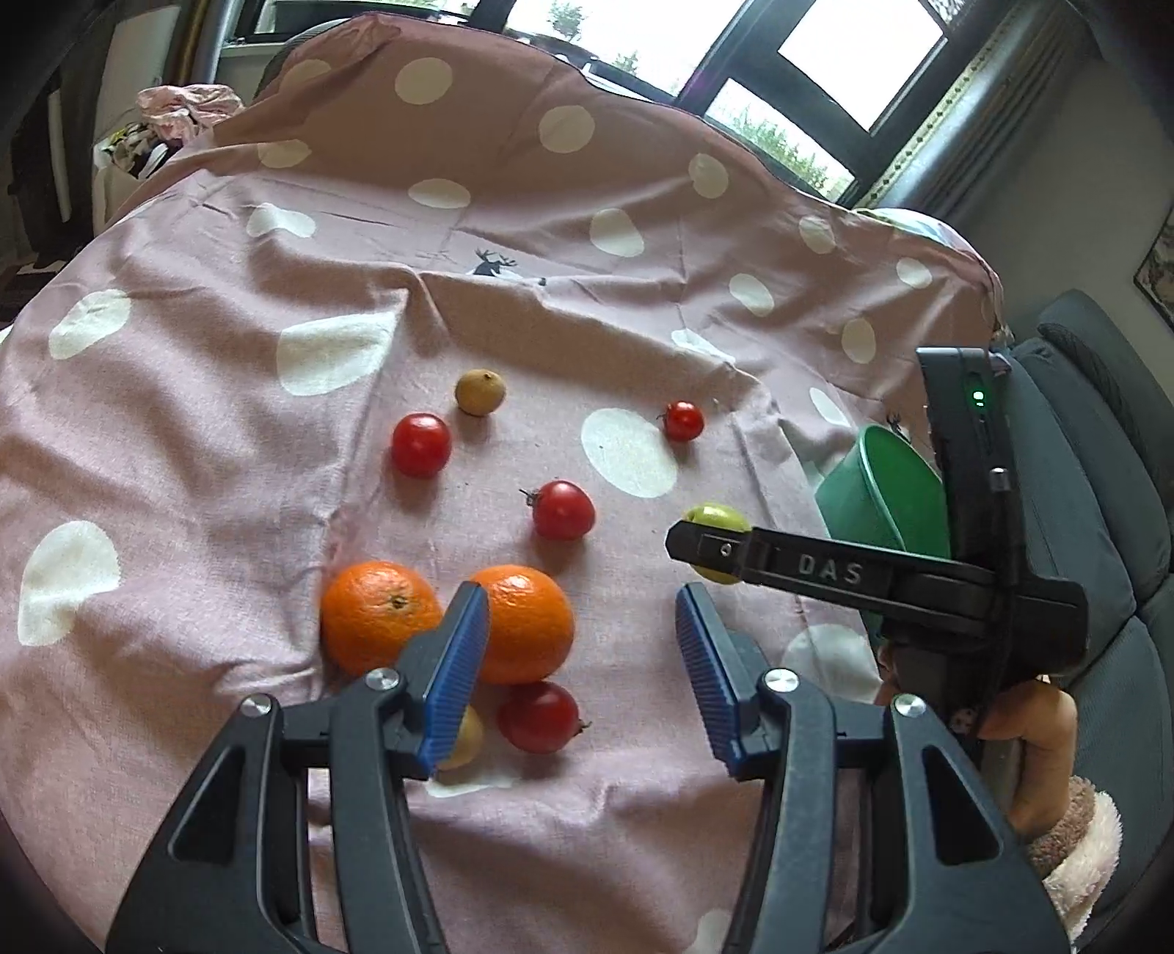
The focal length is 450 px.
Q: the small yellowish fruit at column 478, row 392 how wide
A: 2.7 centimeters
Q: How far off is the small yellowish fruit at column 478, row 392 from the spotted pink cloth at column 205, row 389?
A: 14.9 centimeters
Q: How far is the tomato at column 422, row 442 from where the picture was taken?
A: 18.9 centimeters
